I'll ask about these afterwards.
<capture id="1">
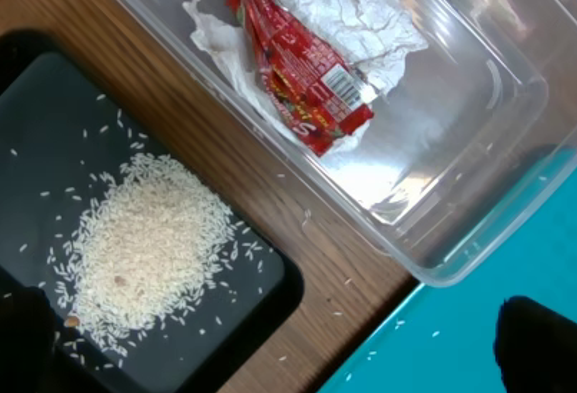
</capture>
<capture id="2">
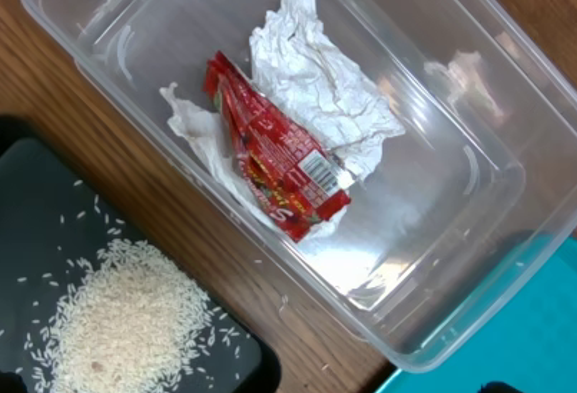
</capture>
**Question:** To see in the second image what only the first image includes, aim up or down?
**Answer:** down

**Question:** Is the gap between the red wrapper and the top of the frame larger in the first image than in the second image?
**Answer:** no

